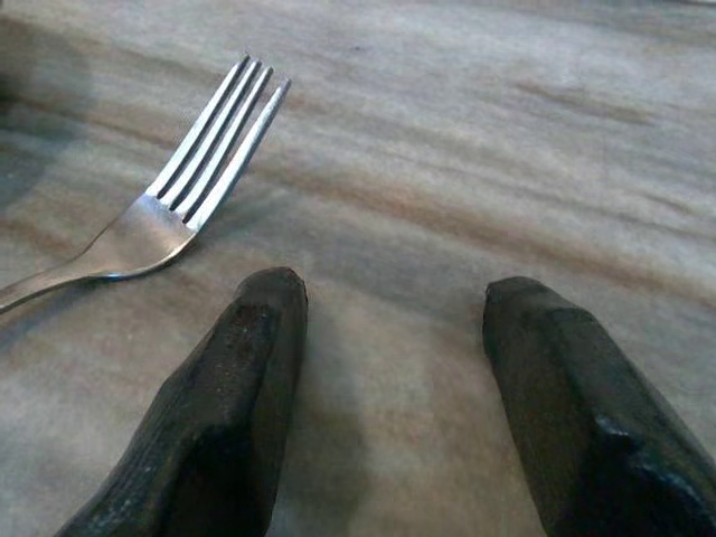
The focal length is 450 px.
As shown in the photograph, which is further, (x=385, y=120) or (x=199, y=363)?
(x=385, y=120)

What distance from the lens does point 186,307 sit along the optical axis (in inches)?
3.91

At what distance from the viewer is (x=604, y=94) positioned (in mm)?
147

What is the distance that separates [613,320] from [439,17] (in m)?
0.134

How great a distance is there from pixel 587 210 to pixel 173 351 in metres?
0.106

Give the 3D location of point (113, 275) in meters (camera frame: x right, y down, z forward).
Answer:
(-0.055, 0.003, 0.103)

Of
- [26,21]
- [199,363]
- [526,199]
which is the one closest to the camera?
[199,363]

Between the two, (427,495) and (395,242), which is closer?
(427,495)

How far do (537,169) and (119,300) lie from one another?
0.112 metres

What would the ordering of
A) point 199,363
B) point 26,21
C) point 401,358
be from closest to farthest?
point 199,363 < point 401,358 < point 26,21

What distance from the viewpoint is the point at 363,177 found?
0.405 feet

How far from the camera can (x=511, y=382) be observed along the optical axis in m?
0.090

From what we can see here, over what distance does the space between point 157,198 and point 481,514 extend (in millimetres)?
101

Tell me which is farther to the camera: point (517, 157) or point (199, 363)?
point (517, 157)

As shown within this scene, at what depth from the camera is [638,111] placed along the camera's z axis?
0.142 metres

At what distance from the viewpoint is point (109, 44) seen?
160 mm

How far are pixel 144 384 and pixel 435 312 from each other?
61 millimetres

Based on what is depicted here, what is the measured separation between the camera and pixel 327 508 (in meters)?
0.078

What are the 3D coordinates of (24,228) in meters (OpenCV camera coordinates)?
(-0.081, -0.008, 0.111)

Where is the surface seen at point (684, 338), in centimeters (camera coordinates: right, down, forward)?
(7.0, 1.6, 9.6)

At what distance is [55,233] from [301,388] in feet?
0.239

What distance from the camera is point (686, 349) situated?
94 mm

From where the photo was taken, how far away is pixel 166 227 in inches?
4.36
